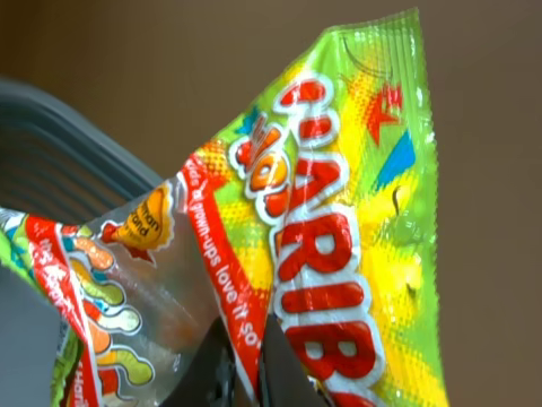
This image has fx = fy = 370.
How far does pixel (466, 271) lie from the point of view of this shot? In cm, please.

48.6

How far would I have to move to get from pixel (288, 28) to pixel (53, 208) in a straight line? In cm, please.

34.8

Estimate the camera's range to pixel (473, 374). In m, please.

0.547

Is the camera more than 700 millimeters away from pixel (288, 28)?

No.

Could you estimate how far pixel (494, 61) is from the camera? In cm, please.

38.2

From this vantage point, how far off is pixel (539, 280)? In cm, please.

46.4

